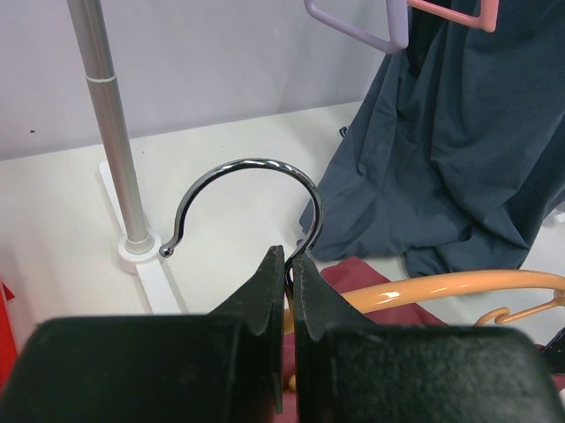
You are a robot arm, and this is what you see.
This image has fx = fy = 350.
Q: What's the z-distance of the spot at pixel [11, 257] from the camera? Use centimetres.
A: 44
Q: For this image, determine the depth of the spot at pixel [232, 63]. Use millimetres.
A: 634
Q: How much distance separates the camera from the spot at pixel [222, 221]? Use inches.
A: 21
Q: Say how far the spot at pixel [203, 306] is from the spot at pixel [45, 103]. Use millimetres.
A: 413
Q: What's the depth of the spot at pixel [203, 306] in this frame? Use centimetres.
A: 43
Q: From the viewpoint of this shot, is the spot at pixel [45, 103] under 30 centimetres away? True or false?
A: False.
